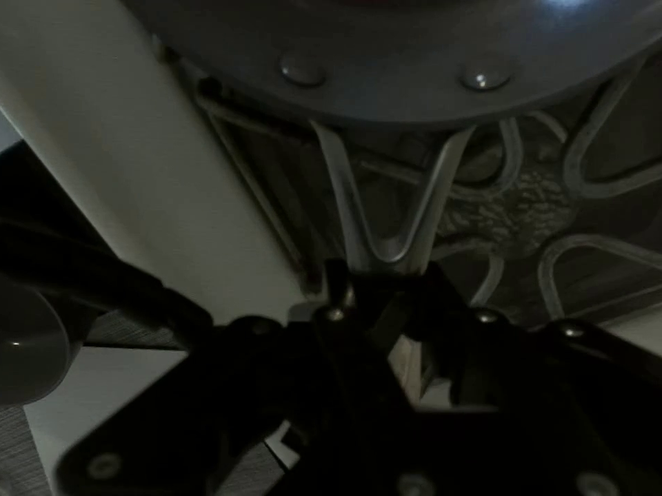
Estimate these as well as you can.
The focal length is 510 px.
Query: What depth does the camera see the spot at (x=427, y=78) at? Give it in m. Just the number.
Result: 0.159
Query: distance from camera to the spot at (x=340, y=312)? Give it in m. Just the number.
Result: 0.132
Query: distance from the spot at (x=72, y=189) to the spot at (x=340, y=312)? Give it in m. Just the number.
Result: 0.160
